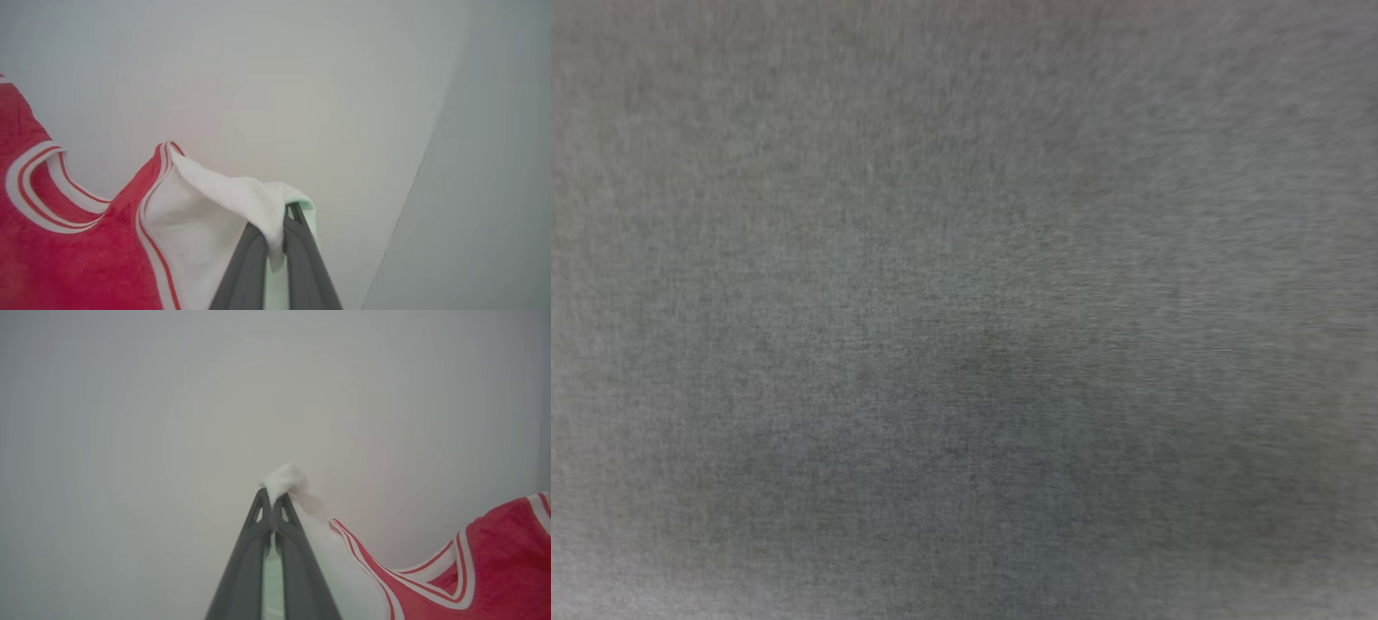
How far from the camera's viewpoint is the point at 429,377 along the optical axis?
0.344 metres

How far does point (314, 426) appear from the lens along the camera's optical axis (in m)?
0.324

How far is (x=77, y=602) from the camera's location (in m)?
0.264

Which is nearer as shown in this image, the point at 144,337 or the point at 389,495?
the point at 144,337

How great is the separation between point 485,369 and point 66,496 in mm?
665

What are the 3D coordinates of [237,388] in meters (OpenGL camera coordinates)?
(-0.055, 0.129, -0.308)

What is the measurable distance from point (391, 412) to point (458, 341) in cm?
17.2

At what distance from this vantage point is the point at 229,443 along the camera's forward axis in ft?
0.941

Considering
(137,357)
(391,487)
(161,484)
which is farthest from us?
(391,487)

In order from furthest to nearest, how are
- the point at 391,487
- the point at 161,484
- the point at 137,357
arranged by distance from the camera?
the point at 391,487 → the point at 137,357 → the point at 161,484

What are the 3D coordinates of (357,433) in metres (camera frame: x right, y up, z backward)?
(0.135, 0.068, -0.343)

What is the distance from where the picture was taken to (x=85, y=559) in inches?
10.03

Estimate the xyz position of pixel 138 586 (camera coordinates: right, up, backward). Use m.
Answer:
(-0.181, -0.147, -0.270)

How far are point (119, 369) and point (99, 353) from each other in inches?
1.48

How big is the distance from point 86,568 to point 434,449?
56.2cm

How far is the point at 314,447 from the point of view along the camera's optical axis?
325 mm

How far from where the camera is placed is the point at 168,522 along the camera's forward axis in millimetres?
261

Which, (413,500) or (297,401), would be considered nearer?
(297,401)

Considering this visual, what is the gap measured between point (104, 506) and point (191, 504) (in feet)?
0.333

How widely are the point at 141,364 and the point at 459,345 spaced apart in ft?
1.672

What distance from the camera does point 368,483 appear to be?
14.01 inches

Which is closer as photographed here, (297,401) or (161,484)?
(161,484)

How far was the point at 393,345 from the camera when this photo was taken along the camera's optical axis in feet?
1.091
